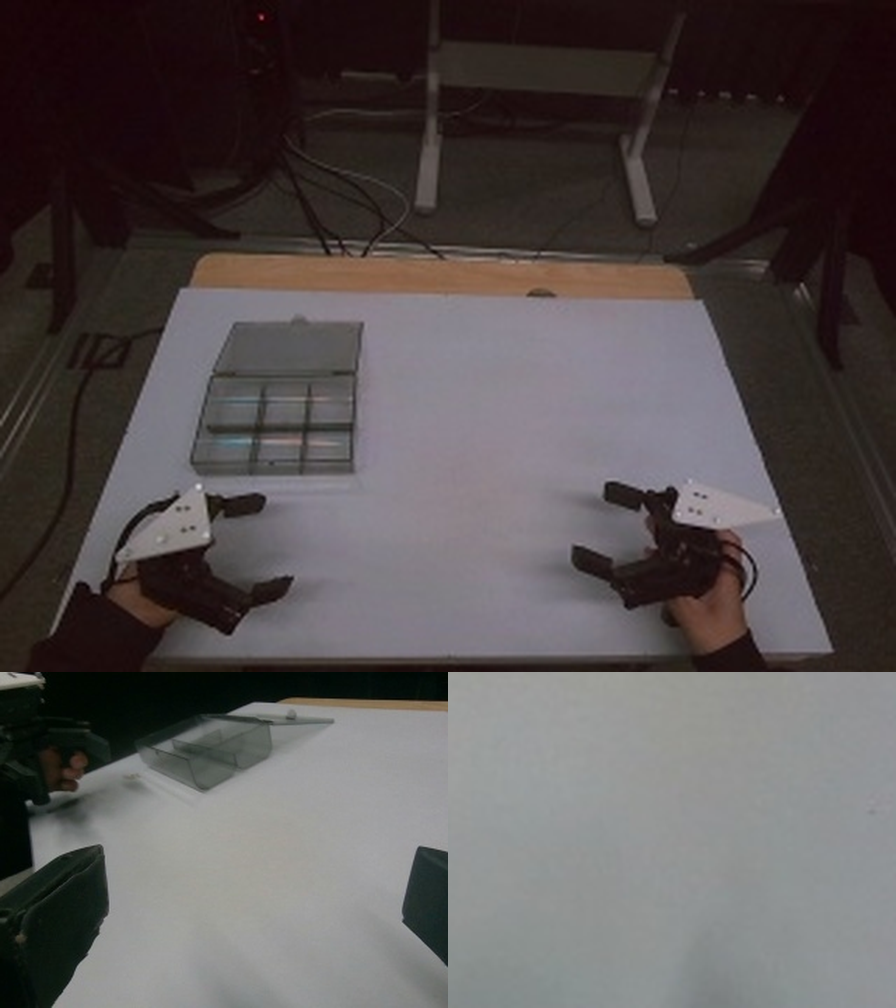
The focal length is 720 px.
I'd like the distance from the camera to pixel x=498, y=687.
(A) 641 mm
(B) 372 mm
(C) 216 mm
C
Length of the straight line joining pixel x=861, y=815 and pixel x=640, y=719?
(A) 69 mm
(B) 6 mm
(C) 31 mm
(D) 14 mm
A
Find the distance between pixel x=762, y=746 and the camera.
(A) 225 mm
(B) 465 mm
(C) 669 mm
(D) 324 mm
A
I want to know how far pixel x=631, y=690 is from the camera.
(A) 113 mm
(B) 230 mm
B
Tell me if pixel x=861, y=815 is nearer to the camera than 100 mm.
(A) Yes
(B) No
B
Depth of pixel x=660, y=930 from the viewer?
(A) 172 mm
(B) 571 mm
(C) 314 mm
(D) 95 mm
A
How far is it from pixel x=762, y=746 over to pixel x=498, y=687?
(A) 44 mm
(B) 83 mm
B
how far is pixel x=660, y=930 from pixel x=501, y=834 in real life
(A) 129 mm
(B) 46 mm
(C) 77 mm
B
